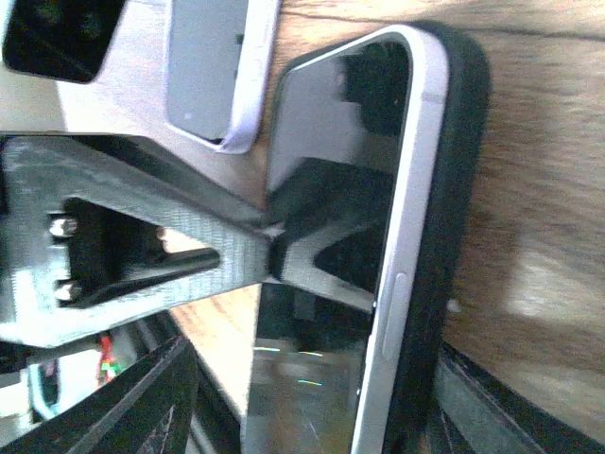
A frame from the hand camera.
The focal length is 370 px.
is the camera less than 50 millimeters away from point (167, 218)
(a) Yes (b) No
b
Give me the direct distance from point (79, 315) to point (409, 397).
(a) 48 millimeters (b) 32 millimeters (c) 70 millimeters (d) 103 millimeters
d
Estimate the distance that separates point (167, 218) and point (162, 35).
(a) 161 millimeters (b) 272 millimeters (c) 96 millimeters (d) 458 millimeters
a
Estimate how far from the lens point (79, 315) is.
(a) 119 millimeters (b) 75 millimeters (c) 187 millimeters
a
